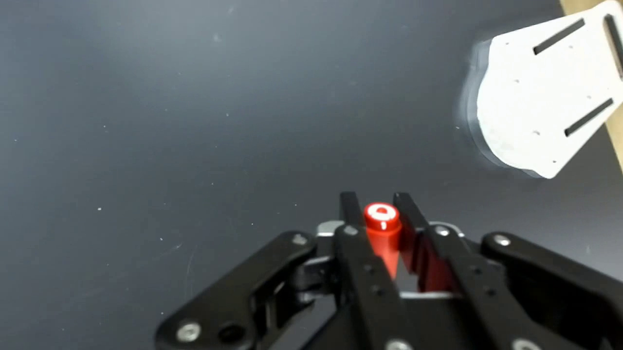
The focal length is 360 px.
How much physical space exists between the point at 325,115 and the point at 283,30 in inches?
3.80

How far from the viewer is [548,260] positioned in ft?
0.36

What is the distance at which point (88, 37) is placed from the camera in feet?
1.03

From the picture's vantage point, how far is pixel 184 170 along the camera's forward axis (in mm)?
341

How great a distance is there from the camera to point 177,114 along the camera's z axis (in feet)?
1.11

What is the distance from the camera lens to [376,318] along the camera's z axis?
7.8 cm

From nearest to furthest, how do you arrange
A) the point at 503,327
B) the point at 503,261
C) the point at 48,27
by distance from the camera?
1. the point at 503,327
2. the point at 503,261
3. the point at 48,27

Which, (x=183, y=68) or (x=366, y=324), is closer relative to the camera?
(x=366, y=324)

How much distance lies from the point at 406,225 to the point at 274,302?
6.7cm

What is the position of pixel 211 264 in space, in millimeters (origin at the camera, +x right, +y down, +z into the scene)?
(-100, 87, 353)

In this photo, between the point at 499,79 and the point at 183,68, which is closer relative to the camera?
the point at 183,68

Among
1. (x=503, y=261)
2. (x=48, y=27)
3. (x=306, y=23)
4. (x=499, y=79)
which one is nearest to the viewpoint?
(x=503, y=261)

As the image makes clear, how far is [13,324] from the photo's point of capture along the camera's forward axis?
0.31 meters

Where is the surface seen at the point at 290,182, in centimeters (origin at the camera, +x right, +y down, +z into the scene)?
(-2.4, 0.5, 37.3)

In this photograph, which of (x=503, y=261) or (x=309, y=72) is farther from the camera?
(x=309, y=72)

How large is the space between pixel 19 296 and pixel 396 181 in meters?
0.38

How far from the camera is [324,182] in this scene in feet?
1.26

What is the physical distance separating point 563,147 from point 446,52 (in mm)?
199

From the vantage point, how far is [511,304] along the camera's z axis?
0.08 meters

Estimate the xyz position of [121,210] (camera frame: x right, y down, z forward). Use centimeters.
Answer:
(-17.6, 3.1, 32.7)

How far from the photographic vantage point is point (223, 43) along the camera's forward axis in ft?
1.14

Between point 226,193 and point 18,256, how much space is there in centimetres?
18.0

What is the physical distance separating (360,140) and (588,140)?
34.8 centimetres
